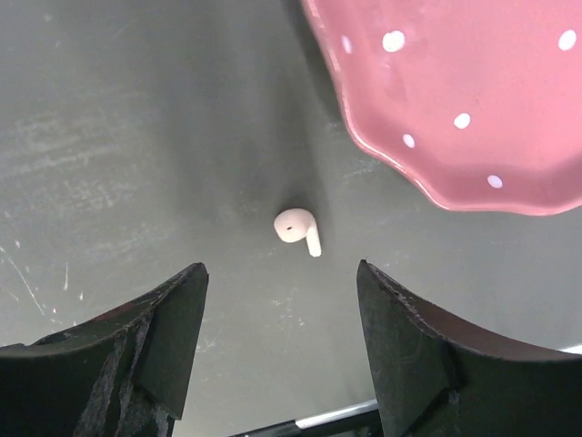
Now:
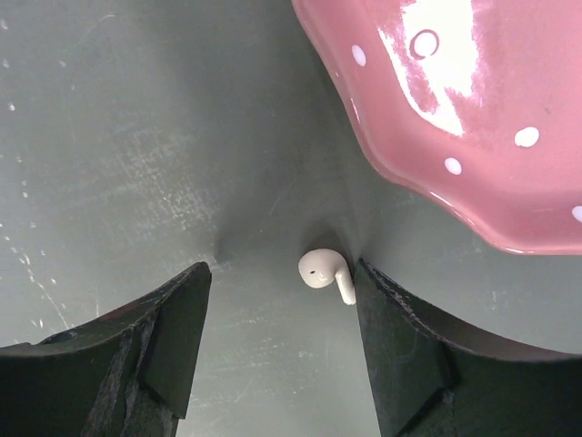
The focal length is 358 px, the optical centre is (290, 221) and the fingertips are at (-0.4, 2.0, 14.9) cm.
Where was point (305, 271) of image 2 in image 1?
[281, 228]
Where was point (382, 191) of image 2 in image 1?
[346, 159]
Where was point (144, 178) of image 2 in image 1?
[130, 142]
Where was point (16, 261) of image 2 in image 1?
out of view
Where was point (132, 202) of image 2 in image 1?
[115, 164]
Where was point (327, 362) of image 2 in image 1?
[293, 308]
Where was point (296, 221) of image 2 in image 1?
[274, 184]
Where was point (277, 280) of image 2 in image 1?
[253, 237]
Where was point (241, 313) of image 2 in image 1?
[215, 269]
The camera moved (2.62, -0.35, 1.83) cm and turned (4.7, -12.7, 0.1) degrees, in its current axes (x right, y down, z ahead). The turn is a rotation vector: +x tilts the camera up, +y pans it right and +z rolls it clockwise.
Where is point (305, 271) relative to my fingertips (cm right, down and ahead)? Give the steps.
In image 1: (281, 228)
Lens distortion: small
Without the rotation = (281, 228) rotated by (-4.7, 12.7, -0.1) degrees = (362, 258)
Parallax in x = 362 - 305 = 57 px
Pixels from centre = 362 - 290 = 72 px
Depth = (focal length * move right - pixels from centre * move ahead) / parallax = (358 * 2.62 - 72 * 1.83) / 57 = (937.96 - 131.76) / 57 = 806.2 / 57 = 14.1 cm
Right of the camera = (x - centre x) * depth / focal length = (305 - 290) * 14.1 / 358 = 0.6 cm
Down from the camera = (y - centre y) * depth / focal length = (271 - 221) * 14.1 / 358 = 2.0 cm
Offset = (right, down, depth) - fingertips = (0.6, 2.0, 14.1) - (-0.4, 2.0, 14.9) = (1.0, 0.0, -0.8) cm
Between the fingers? yes
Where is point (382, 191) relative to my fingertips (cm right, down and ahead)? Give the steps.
In image 1: (346, 159)
Lens distortion: small
Without the rotation = (346, 159) rotated by (-4.7, 12.7, -0.1) degrees = (430, 186)
Parallax in x = 430 - 382 = 48 px
Pixels from centre = 430 - 290 = 140 px
Depth = (focal length * move right - pixels from centre * move ahead) / parallax = (358 * 2.62 - 140 * 1.83) / 48 = (937.96 - 256.2) / 48 = 681.76 / 48 = 14.2 cm
Right of the camera = (x - centre x) * depth / focal length = (382 - 290) * 14.2 / 358 = 3.6 cm
Down from the camera = (y - centre y) * depth / focal length = (191 - 221) * 14.2 / 358 = -1.2 cm
Offset = (right, down, depth) - fingertips = (3.6, -1.2, 14.2) - (-0.4, 2.0, 14.9) = (4.0, -3.2, -0.7) cm
Between the fingers? no
